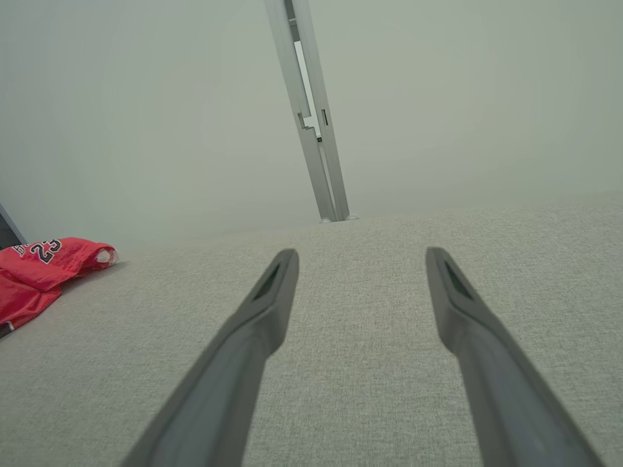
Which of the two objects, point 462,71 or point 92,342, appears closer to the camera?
point 92,342

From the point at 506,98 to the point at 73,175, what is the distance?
1.080 m

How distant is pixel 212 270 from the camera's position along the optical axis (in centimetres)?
42.8

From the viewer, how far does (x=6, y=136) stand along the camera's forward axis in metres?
0.906

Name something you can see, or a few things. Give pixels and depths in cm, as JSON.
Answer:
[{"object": "garment", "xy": [0, 292], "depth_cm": 42.3}]

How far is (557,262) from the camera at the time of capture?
28.0 centimetres

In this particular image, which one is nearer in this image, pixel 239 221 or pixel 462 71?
pixel 462 71

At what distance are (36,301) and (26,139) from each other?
0.674m

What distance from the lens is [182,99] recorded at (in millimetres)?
752

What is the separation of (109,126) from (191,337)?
0.726 meters

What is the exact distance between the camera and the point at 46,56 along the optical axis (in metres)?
0.775

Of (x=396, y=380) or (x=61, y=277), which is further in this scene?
(x=61, y=277)

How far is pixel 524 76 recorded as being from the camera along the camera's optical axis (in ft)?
1.860

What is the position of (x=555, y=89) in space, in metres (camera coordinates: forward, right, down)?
(0.562, 0.476, -0.283)

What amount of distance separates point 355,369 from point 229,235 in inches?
14.02

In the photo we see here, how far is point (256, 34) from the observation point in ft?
2.142

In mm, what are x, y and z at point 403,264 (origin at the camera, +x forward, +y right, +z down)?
(334, 99, 33)

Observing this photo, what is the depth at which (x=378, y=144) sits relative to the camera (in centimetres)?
69.6
